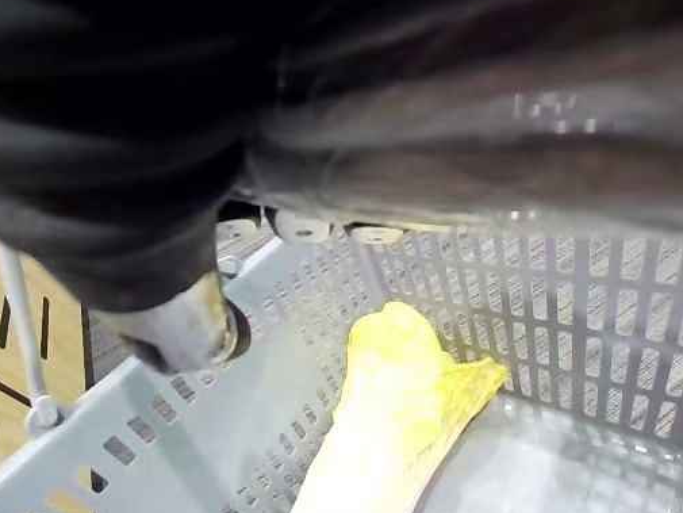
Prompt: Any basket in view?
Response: Yes

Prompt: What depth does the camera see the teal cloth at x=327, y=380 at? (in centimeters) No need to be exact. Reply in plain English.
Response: I don't see the teal cloth anywhere in the frame.

